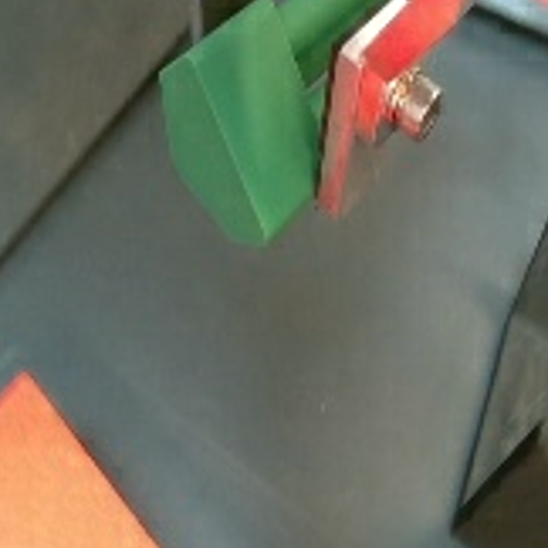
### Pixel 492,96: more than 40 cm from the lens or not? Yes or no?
No.

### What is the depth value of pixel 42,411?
Approximately 16.4 cm.

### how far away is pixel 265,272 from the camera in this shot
The camera is 24.6 cm from pixel 265,272.

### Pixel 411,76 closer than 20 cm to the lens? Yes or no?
Yes.

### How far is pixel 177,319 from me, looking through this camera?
Its depth is about 23.5 cm.

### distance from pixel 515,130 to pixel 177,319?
Looks like 19.5 cm.

